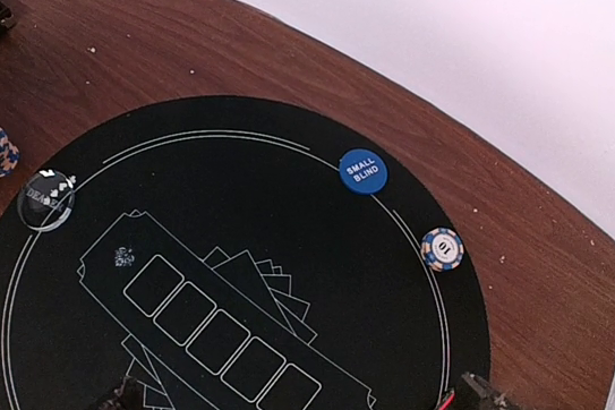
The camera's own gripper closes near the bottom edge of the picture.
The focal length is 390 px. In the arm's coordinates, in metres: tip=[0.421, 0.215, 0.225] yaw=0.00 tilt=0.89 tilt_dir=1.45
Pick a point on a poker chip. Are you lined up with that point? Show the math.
Poker chip: at (442, 246)
Spot straight below the gripper: (263, 391)
Error right in the image: about 0.160 m
Error up in the image: about 0.120 m
Image right, in the arm's axes = (cos(yaw), sin(yaw)) = (cos(0.00), sin(0.00)) = (1.000, 0.000)
Image up, in the arm's axes = (-sin(yaw), cos(yaw)) = (0.000, 1.000)
Move = error right * image right + error up * image up = 0.160 * (1.000, 0.000) + 0.120 * (0.000, 1.000) = (0.160, 0.120) m
Goal = tip + move = (0.421, 0.215) + (0.160, 0.120) = (0.581, 0.335) m
Length of the move = sqrt(0.160^2 + 0.120^2) = 0.200 m
Lined up (within 0.02 m)? 0.200 >= 0.02, so no
